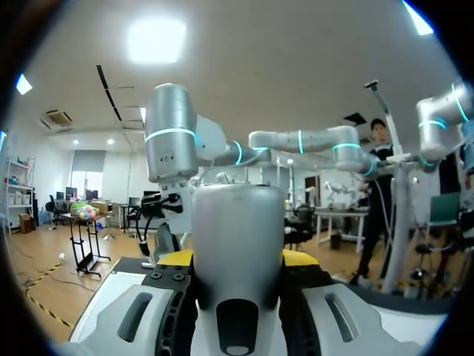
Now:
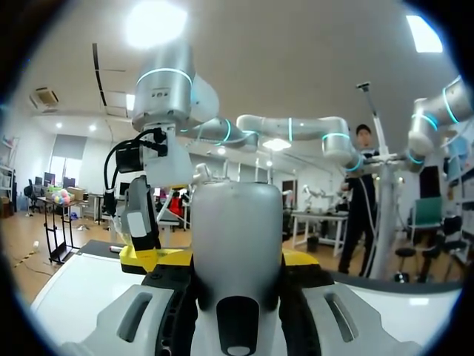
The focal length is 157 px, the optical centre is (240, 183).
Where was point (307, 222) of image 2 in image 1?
[330, 218]
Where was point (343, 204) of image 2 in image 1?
[365, 198]
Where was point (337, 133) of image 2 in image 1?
[346, 144]
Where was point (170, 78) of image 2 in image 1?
[173, 140]
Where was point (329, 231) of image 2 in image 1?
[352, 226]
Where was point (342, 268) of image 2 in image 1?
[362, 265]
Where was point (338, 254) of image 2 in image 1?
[360, 251]
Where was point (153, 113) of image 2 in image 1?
[165, 176]
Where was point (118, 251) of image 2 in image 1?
[148, 267]
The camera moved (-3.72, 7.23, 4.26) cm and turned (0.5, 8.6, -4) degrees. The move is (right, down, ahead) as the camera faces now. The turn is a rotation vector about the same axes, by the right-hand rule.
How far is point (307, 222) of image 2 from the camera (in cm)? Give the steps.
Same point in image 1: (330, 218)
Lens distortion: too large to triangulate
Depth ≈ 340.7 cm
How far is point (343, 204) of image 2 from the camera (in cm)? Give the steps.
Same point in image 1: (365, 198)
Lens distortion: too large to triangulate
Depth ≈ 297.5 cm
